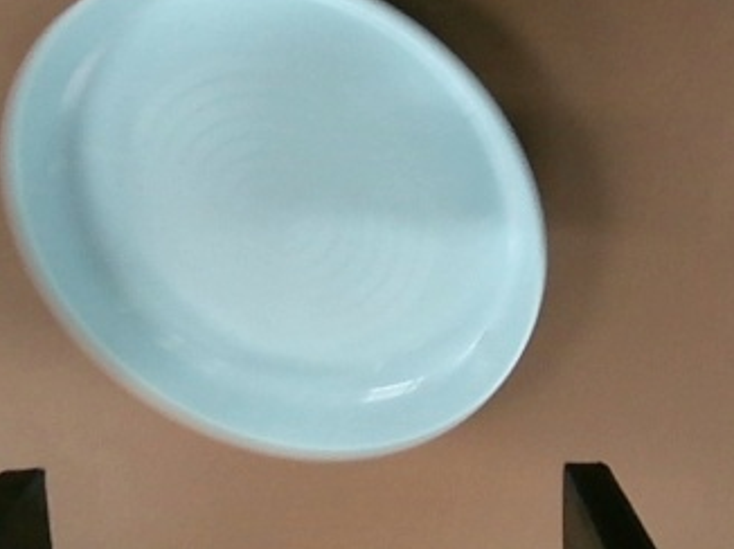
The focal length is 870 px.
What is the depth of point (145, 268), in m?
0.327
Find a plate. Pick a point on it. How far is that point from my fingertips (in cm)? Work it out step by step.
Where the fingertips would meet: at (306, 480), depth ≈ 16.4 cm
Plate: at (275, 214), depth ≈ 29.9 cm
Forward = object depth − fingertip depth = 29.9 − 16.4 = 13.5 cm
Right of the fingertips ≈ -1.9 cm
Down from the fingertips ≈ -4.2 cm
Distance = √(forward² + right² + down²) = √(13.5² + (-1.9)² + (-4.2)²) = 14.3 cm
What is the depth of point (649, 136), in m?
0.252
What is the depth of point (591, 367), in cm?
29.3
